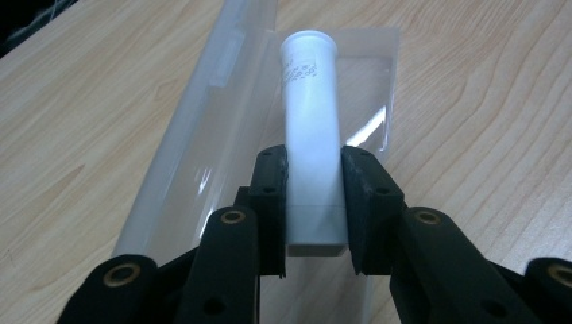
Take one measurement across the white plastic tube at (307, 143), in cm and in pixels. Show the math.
Real size ≈ 1.9 cm
Edge pixels: (286, 144), (339, 143)
Size in the image = √((339 − 286)² + (144 − 143)²) = 53 px
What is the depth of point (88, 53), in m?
0.249
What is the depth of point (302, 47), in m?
0.125
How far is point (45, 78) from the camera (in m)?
0.247
